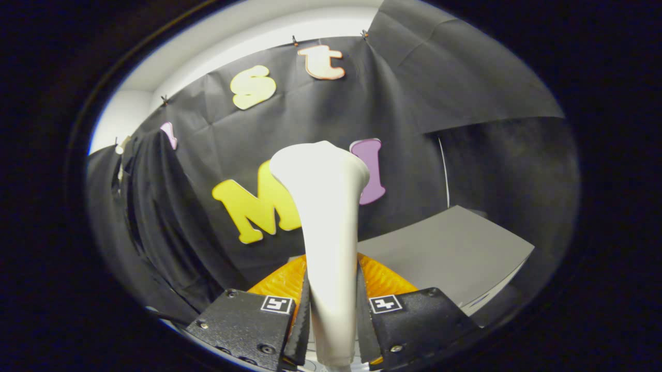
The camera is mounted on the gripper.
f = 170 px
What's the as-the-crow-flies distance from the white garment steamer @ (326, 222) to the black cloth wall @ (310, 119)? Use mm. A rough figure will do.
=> 588
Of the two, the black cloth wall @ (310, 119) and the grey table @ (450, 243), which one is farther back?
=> black cloth wall
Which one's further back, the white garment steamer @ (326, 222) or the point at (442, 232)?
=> point at (442, 232)
